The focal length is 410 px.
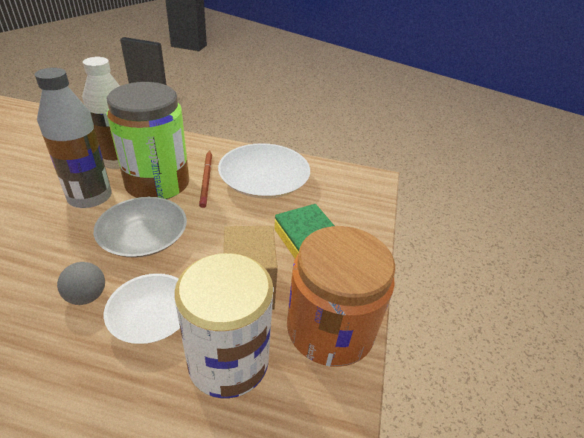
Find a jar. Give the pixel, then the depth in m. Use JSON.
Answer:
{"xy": [149, 139], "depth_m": 0.478}

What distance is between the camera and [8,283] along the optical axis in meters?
0.425

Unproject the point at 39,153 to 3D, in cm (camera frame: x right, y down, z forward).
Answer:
(-37.8, -9.8, 60.7)

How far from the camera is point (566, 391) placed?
4.083ft

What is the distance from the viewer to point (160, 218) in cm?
51.1

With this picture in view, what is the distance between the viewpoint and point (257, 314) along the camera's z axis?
0.291 meters

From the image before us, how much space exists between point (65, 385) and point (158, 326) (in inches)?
3.49

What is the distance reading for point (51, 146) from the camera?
46.5cm

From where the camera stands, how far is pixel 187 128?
2.278 metres

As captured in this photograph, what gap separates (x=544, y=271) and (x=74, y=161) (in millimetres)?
1733

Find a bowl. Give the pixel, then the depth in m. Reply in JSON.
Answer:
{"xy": [143, 309], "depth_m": 0.409}

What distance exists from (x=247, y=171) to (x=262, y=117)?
75.55 inches

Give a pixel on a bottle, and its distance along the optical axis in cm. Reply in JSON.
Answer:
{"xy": [71, 141], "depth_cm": 46.2}

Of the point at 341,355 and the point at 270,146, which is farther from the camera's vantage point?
the point at 270,146

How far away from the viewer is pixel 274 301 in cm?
41.5

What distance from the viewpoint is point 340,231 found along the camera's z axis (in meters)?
0.367

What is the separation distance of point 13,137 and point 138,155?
0.294 meters

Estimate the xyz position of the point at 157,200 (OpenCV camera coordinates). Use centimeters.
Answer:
(-17.0, -2.4, 51.3)

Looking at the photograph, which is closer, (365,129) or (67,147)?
(67,147)

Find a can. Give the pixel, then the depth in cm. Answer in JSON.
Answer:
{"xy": [225, 323], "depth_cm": 28.1}

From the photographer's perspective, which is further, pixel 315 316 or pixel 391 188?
pixel 391 188
